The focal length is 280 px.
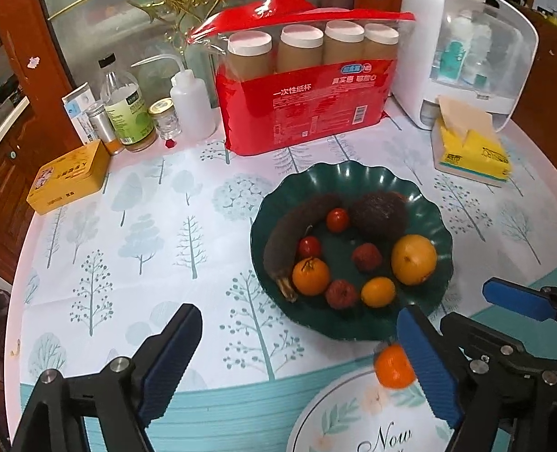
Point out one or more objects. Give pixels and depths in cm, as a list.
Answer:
- tablecloth (116, 253): 34.8 cm

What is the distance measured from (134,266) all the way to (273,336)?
0.669 ft

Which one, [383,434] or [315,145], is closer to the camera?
[383,434]

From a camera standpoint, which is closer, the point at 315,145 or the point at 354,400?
the point at 354,400

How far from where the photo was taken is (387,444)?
196 mm

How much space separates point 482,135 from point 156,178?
535 millimetres

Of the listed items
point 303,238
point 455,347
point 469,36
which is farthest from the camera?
point 469,36

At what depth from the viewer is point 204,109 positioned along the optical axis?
1.424 feet

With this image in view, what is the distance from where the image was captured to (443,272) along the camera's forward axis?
0.27 m

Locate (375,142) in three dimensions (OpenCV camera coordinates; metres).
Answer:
(0.161, -0.143, 0.437)

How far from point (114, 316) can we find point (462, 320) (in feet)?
1.17

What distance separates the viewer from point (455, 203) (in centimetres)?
35.3

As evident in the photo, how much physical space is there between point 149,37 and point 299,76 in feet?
1.12

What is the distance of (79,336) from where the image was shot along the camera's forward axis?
27.8 cm

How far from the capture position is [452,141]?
0.36 meters

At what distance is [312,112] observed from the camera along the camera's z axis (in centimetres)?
38.4

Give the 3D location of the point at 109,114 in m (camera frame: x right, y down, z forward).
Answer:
(-0.300, -0.196, 0.399)

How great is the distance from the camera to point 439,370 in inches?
2.72
